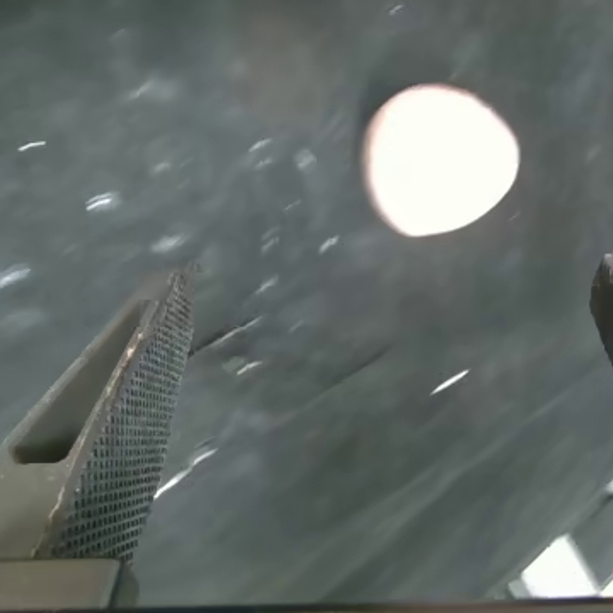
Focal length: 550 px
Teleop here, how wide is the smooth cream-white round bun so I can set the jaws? Roughly 7.1 cm.
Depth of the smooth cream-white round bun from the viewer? Roughly 25.1 cm.
